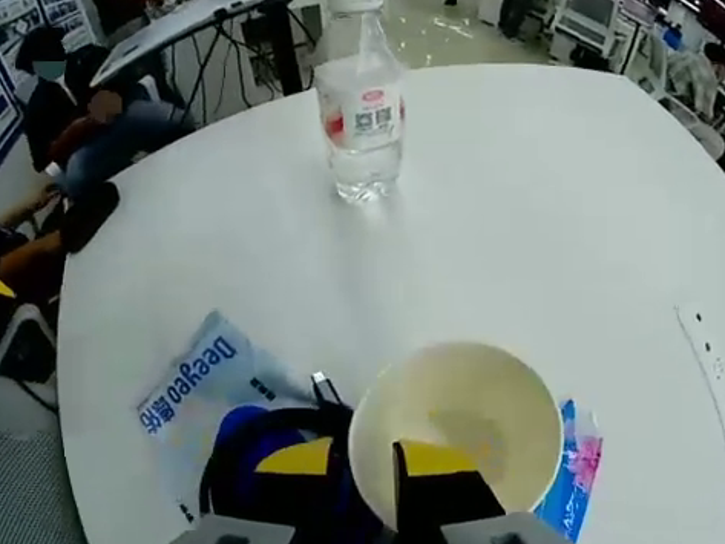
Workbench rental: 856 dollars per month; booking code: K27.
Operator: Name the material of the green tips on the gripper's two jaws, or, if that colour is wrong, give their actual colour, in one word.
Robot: Yellow
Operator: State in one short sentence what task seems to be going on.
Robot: The gripper seems to be picking up or placing a pale, open round container on the table.
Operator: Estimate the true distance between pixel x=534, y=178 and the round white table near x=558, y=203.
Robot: 0.035 m
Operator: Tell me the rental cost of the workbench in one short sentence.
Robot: The workbench rental costs 856 dollars per month.
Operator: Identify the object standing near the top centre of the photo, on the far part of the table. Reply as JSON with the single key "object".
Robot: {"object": "clear plastic bottle"}
